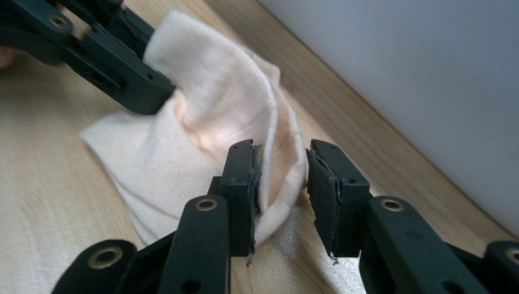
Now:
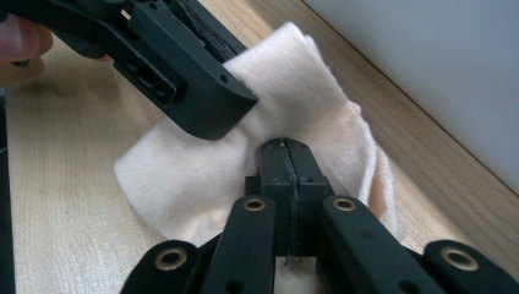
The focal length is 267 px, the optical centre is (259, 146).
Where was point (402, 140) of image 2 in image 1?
[322, 102]
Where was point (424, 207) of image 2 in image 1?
hidden
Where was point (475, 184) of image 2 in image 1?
[377, 134]
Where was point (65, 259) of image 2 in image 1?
[16, 218]
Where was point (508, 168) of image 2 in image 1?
[397, 117]
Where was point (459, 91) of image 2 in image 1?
[358, 56]
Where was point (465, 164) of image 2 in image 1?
[371, 119]
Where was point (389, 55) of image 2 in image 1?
[310, 31]
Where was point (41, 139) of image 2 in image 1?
out of view
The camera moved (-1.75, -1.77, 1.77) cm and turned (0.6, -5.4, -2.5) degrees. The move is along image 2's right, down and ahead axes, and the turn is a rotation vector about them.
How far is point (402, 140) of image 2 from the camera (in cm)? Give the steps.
Match in image 1: (322, 102)
Lens distortion: small
Corrected for the turn = (322, 102) rotated by (-0.6, 5.4, 2.5) degrees = (351, 107)
Disparity in x = 351 - 402 = -51 px
Pixels from centre = 351 - 259 = 92 px
Depth = (focal length · move right - pixels from centre · move ahead) / disparity = (267 · (-1.75) - 92 · 1.77) / (-51) = (-467.25 - 162.84) / (-51) = -630.09 / (-51) = 12.4 cm
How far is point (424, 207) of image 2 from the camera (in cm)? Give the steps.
Match in image 1: hidden, so can't triangulate
Depth by eye ≈ 10.7 cm
